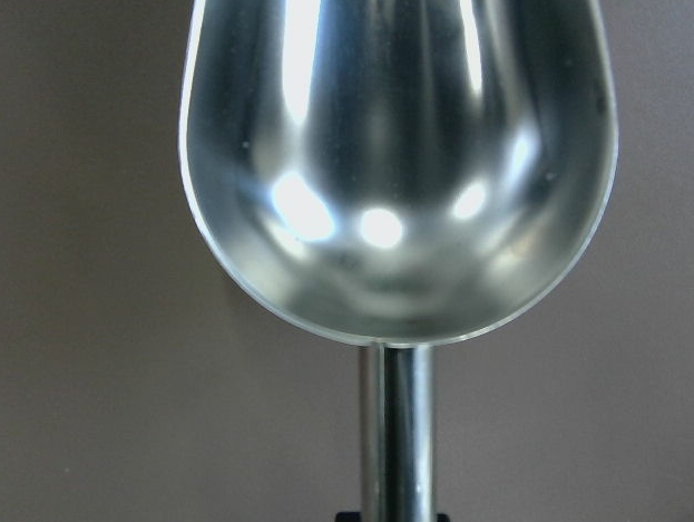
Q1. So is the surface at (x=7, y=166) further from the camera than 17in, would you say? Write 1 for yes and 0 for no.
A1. 0

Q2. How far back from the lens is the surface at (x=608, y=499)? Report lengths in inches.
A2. Roughly 8.8in.

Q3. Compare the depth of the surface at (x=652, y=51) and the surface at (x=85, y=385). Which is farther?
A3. The surface at (x=85, y=385).

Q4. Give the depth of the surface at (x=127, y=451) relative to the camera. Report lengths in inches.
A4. Roughly 8.3in.

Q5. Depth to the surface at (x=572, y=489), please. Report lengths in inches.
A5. Roughly 8.8in.

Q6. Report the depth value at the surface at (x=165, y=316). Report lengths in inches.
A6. Roughly 7.7in.

